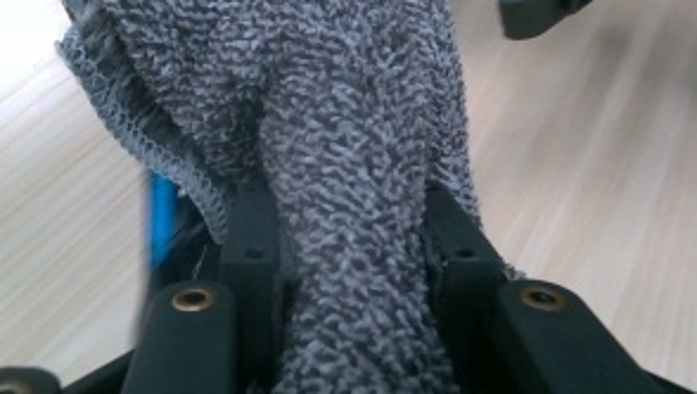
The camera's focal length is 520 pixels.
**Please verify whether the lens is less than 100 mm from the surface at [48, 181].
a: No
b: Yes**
a: No

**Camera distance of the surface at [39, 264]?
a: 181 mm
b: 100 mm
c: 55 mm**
a: 181 mm

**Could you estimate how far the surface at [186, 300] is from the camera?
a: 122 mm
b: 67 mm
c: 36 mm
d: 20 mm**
b: 67 mm

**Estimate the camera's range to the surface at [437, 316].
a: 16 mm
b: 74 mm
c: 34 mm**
b: 74 mm

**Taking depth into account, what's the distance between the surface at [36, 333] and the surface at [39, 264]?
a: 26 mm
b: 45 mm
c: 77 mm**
a: 26 mm

